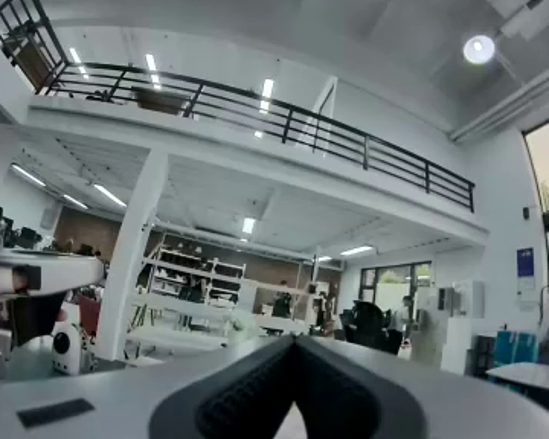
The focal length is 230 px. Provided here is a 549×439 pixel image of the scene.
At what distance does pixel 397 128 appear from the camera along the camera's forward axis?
3.856 metres

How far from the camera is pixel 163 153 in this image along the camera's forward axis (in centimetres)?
257.4

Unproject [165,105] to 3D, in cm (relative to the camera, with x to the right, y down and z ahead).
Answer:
(-163.5, -167.0, 308.3)

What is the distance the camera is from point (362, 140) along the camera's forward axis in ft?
11.559

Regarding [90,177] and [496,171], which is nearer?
[496,171]

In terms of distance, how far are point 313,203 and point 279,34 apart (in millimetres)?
3196

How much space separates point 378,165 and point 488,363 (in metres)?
3.914

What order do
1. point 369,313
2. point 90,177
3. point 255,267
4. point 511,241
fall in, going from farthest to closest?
1. point 255,267
2. point 90,177
3. point 511,241
4. point 369,313

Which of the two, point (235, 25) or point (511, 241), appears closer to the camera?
point (511, 241)

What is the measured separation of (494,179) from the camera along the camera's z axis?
3.299 meters

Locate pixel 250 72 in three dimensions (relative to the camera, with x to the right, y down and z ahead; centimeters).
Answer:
(-70.5, -398.1, 563.2)

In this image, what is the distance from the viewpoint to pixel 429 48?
132.98 inches

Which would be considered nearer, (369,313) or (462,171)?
(369,313)

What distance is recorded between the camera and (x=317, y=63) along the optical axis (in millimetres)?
3625

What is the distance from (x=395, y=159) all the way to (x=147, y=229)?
150.52 inches

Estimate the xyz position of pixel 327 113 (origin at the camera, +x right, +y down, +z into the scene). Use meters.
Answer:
(1.034, -2.158, 4.318)

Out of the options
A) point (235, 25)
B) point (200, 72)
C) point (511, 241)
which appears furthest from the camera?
point (200, 72)

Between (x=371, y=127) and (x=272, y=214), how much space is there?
8.353 ft

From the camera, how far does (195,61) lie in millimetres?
5555

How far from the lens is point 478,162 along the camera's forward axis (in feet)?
12.307

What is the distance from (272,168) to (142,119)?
1726 mm

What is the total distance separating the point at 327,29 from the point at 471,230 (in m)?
4.791

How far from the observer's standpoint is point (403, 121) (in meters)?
3.955
